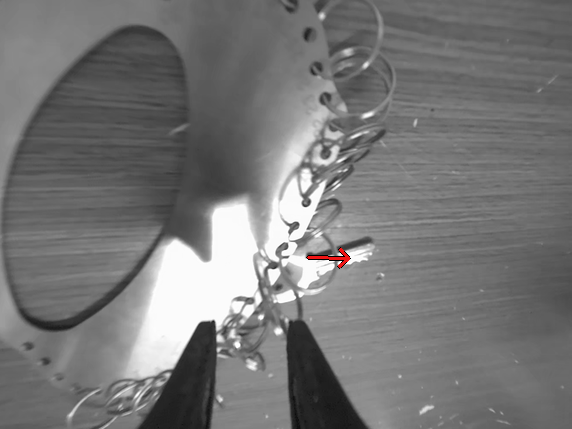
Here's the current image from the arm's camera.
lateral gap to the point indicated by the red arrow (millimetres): 47 right
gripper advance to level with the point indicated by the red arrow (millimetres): 41
